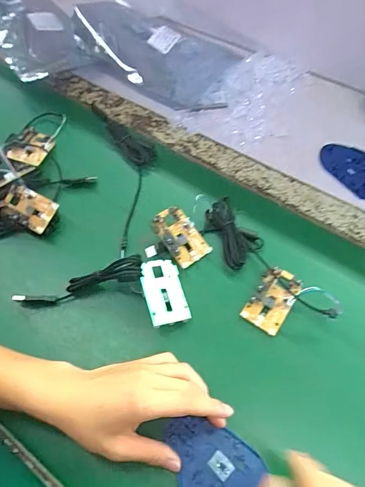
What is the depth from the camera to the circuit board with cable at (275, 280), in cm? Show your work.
Edges: (213, 202), (334, 318)
Physical span across the line of sight ≈ 19.9 cm
Apparent span = sqrt((334 - 213)^2 + (318 - 202)^2) = 168 px
Focal length ≈ 350 px
Depth = focal length * physical span / apparent span = 350 * 19.9 / 168 = 41.5 cm
